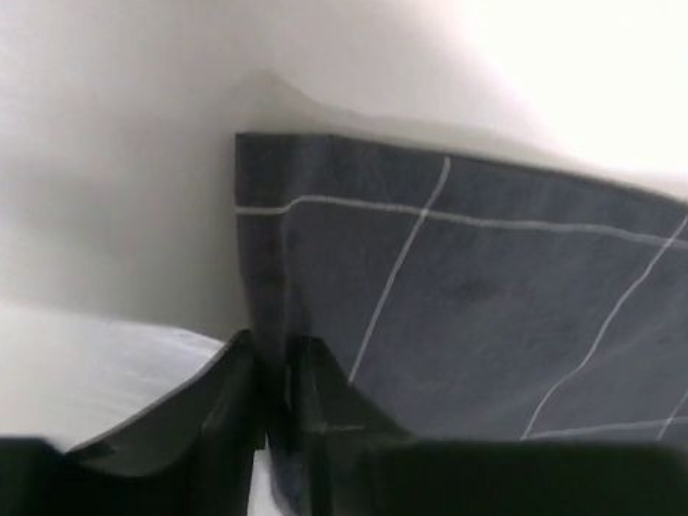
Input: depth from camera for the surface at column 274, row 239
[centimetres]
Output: 12.8
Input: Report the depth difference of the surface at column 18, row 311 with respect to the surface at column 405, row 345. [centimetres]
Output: -5.0
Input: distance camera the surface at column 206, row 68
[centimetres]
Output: 10.5
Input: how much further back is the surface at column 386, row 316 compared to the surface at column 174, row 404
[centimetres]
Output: 6.4
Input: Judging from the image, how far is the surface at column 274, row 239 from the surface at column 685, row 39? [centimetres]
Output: 11.1
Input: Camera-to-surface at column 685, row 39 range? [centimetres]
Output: 14.7
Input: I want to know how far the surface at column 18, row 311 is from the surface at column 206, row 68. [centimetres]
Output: 6.4
